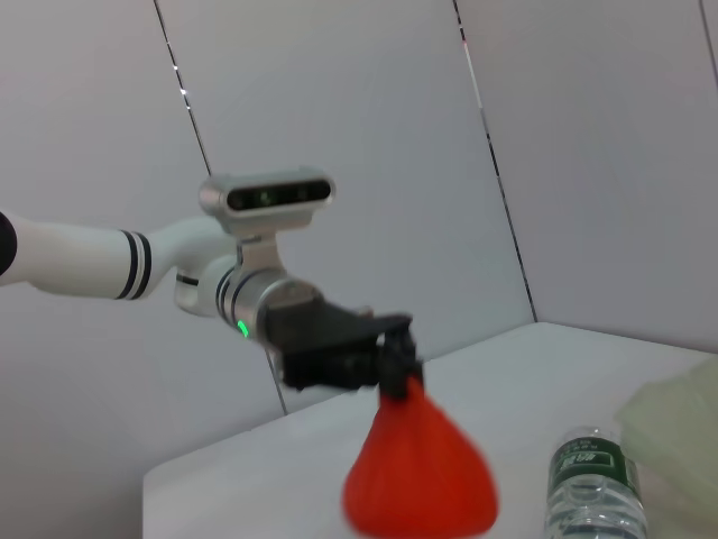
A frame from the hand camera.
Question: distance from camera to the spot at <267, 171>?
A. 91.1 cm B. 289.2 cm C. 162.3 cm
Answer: A

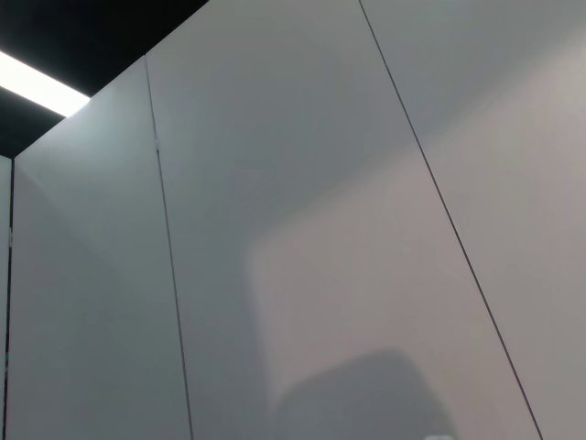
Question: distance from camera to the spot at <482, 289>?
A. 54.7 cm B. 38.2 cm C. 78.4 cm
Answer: A

